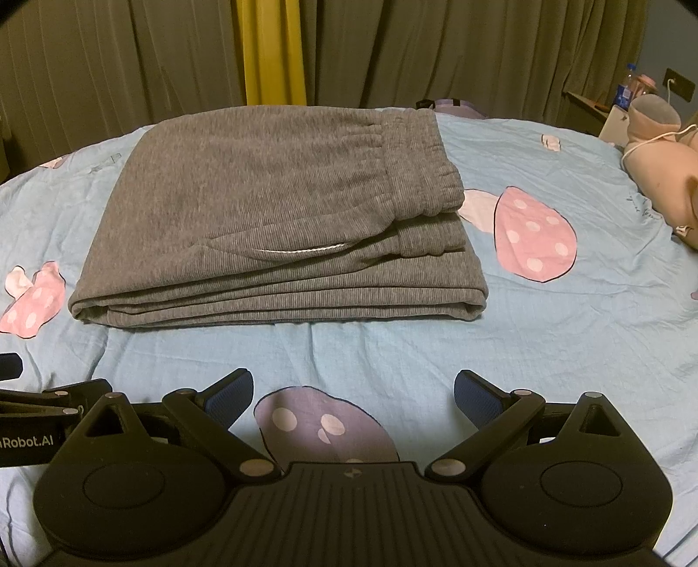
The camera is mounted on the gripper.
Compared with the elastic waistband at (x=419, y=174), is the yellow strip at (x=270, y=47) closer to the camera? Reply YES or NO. NO
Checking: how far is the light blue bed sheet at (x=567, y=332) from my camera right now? The light blue bed sheet at (x=567, y=332) appears at a camera distance of 233 millimetres.
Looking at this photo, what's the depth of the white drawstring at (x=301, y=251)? In this image, the depth of the white drawstring at (x=301, y=251) is roughly 204 millimetres.
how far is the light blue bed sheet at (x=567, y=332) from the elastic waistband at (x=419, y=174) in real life The light blue bed sheet at (x=567, y=332) lies at a distance from the elastic waistband at (x=419, y=174) of about 178 millimetres.
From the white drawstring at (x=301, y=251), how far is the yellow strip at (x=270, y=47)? The distance of the white drawstring at (x=301, y=251) from the yellow strip at (x=270, y=47) is about 1065 millimetres.
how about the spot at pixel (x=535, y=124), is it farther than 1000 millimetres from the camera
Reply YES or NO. NO
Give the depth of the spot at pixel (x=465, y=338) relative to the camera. The camera is separated from the spot at pixel (x=465, y=338) by 229 millimetres.
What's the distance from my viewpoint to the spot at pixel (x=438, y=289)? The camera is separated from the spot at pixel (x=438, y=289) by 225 millimetres.
